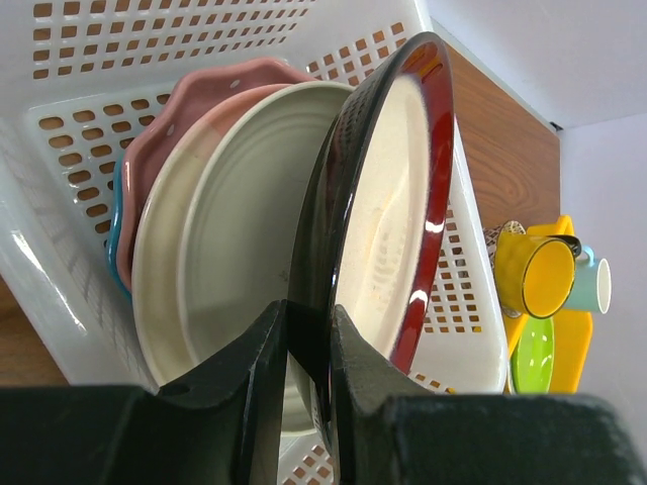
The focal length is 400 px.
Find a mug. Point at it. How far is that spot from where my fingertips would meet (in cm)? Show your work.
Where the fingertips would meet: pixel (308, 310), depth ≈ 14.8 cm
Mug: pixel (591, 288), depth ≈ 56.2 cm
Ahead = object depth - fingertip depth = 56.2 - 14.8 = 41.4 cm
Right of the fingertips ≈ 38.6 cm
Down from the fingertips ≈ 3.7 cm
Straight-line distance = √(ahead² + right² + down²) = √(41.4² + 38.6² + 3.7²) = 56.7 cm
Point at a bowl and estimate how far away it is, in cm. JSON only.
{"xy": [203, 88], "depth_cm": 20.0}
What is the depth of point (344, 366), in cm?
8.5
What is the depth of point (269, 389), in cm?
8.5
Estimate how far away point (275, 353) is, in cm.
9.3
